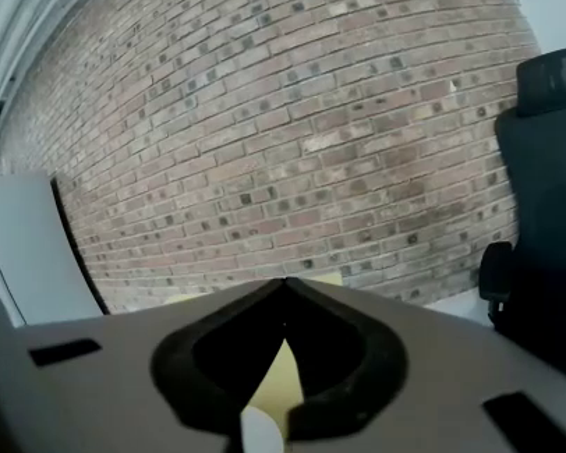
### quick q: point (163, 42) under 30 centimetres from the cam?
no

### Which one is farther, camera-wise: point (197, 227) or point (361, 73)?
point (197, 227)

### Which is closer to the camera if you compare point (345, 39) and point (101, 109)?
point (345, 39)

